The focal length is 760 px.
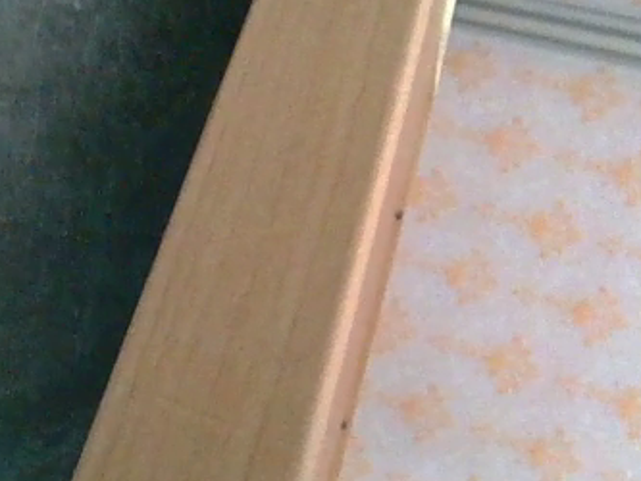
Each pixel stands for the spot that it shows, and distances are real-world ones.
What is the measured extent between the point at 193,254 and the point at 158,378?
0.70 inches

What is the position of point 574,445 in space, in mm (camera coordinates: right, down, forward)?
(237, 194, 735)

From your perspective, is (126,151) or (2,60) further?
(126,151)

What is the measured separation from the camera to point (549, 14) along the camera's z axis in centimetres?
79.3

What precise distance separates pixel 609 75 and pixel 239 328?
780 millimetres

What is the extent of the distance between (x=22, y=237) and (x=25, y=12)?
0.116 feet

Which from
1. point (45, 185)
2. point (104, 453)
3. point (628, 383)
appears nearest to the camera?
point (104, 453)

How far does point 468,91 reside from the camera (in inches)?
31.98

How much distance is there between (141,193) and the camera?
0.160 m

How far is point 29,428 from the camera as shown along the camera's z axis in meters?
0.140

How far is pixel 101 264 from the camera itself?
15.0 cm

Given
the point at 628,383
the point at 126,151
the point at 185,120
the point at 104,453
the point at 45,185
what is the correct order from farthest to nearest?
the point at 628,383 > the point at 185,120 > the point at 126,151 > the point at 45,185 > the point at 104,453

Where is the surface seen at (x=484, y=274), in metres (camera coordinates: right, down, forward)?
(0.159, 0.034, 0.775)

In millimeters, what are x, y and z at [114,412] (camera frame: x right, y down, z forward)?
(-26, 22, 92)

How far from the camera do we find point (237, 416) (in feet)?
0.298

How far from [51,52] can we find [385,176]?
53 mm

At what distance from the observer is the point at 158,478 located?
87 mm

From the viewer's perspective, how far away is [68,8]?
0.371ft

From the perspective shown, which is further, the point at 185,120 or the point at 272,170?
the point at 185,120

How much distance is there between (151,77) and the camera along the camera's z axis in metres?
0.149

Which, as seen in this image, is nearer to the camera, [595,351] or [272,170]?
[272,170]

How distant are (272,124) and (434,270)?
0.682 m

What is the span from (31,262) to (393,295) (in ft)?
2.198
